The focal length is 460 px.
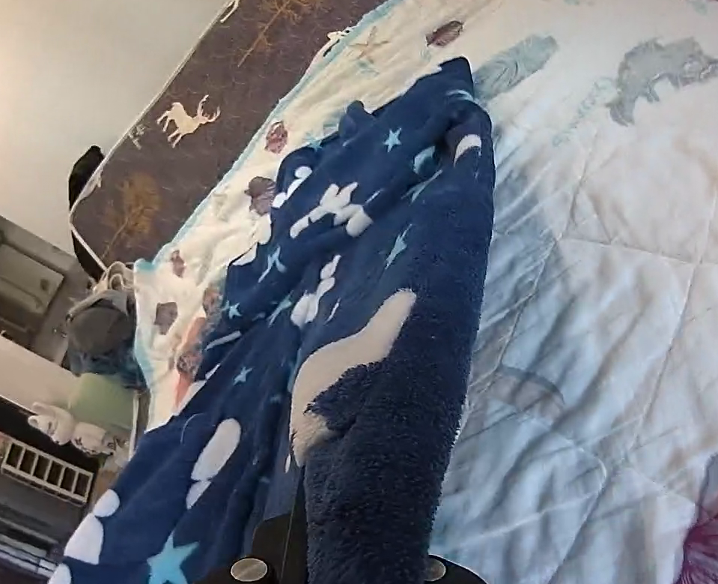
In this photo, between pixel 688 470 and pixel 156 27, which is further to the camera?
pixel 156 27

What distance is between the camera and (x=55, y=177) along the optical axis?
1557 mm

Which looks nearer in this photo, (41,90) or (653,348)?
(653,348)

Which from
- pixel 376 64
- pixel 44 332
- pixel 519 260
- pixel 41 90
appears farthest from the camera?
pixel 44 332

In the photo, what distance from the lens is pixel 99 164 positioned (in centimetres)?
142.8

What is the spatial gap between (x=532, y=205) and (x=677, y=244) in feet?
0.337

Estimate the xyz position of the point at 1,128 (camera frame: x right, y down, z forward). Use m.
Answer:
(-1.422, -0.740, 1.386)

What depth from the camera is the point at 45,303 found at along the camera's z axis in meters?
3.293

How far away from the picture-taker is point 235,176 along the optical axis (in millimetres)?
1110

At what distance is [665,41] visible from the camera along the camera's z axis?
0.265 metres

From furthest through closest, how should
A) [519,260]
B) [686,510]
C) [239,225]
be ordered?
[239,225] > [519,260] > [686,510]

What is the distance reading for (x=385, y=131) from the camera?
40.2 cm

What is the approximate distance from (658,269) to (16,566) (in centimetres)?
535.6

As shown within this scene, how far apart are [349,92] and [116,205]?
0.986 meters

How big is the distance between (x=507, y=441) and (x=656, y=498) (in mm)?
79

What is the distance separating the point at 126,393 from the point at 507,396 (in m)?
1.410

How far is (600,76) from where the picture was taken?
0.949 feet

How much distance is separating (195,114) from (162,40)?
0.332 meters

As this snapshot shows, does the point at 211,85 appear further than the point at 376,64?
Yes

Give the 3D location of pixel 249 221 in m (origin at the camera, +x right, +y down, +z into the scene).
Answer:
(-0.249, -0.166, 1.040)

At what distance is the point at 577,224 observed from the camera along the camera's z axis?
0.771ft

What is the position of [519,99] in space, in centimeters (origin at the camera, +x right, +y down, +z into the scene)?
(13.3, -16.3, 34.5)

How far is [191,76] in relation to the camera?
4.116 feet
